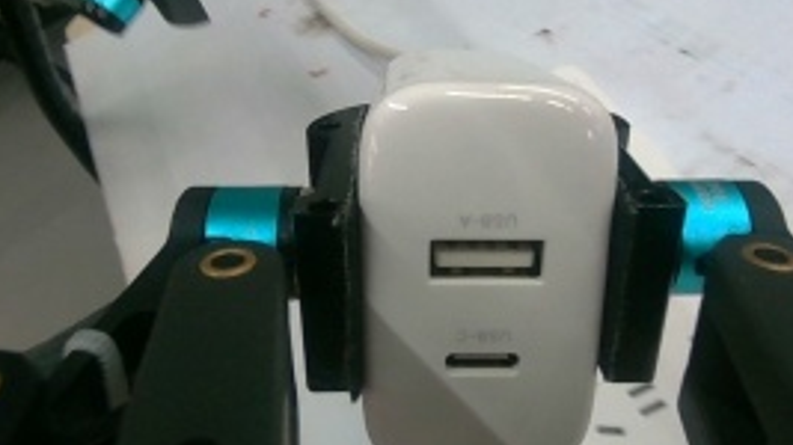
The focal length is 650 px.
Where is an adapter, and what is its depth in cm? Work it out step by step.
Location: (491, 146)
Edge pixels: (363, 259), (607, 259)
Size in pixels = 607 − 363 = 244 px
True size ≈ 3.4 cm
Depth = focal length × true size ÷ size in pixels = 650 × 3.4 ÷ 244 = 9.1 cm
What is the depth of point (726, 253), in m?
0.079
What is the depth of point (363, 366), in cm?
9.7
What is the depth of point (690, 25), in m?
0.321
